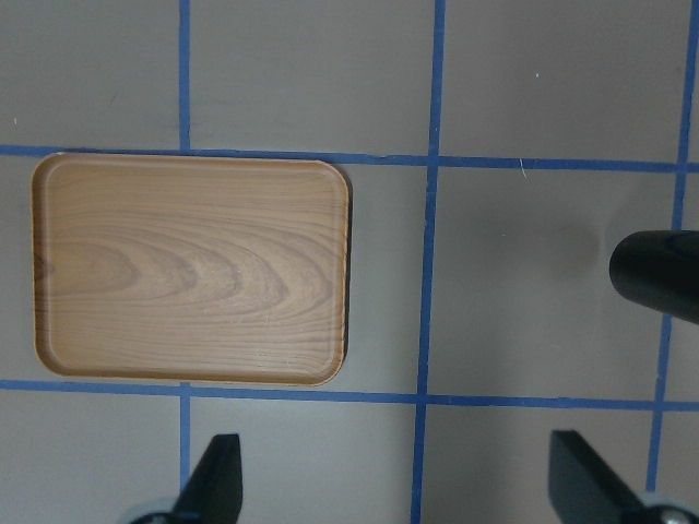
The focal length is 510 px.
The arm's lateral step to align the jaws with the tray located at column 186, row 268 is 7.1 in to the left.
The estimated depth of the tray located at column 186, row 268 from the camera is 20.0 in.
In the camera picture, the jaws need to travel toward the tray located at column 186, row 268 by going up.
